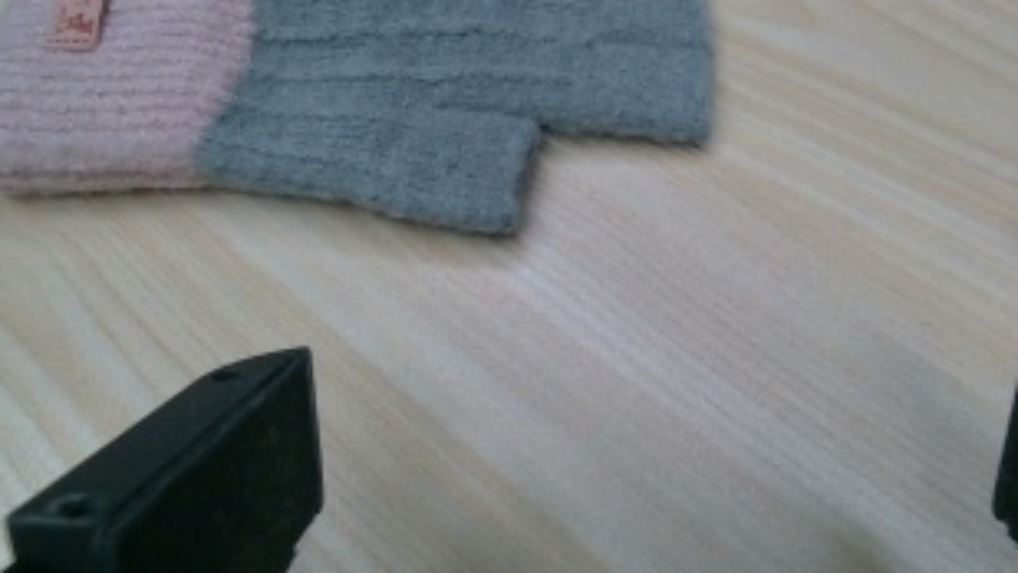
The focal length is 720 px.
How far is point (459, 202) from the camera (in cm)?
14.0
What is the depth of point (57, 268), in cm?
14.4
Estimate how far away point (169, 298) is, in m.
0.14
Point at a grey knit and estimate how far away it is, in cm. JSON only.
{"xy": [456, 34], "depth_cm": 16.1}
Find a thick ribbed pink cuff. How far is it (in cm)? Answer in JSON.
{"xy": [74, 120], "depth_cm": 14.1}
